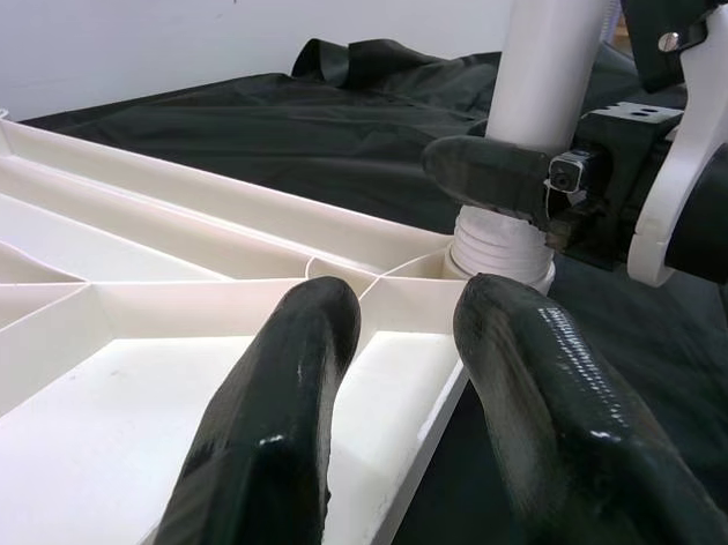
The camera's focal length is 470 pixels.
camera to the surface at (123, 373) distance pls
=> 18.5 cm.
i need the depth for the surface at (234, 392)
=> 6.4 cm.
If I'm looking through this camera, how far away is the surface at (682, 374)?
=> 22.1 cm.
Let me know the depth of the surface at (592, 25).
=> 15.6 cm.
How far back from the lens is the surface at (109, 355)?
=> 19.3 cm.
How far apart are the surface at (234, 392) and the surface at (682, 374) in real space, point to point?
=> 23.3 cm.
